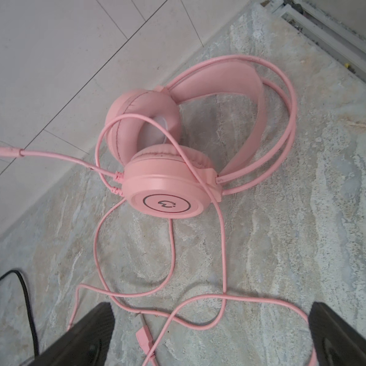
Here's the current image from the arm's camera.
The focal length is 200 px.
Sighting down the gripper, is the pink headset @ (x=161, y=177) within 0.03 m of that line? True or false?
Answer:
False.
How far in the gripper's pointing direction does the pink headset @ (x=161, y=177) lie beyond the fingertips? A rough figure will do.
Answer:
4 in more.
